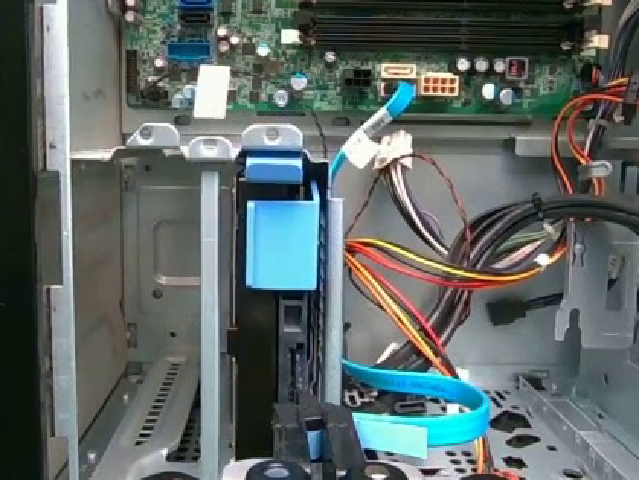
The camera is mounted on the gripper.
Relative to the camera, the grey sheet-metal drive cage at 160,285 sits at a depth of 13.0 in.
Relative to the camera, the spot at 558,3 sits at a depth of 11.9 in.
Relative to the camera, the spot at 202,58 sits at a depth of 11.5 in.
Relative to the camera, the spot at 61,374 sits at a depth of 6.5 in.
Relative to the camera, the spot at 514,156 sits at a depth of 13.0 in.
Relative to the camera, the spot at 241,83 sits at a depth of 11.9 in.
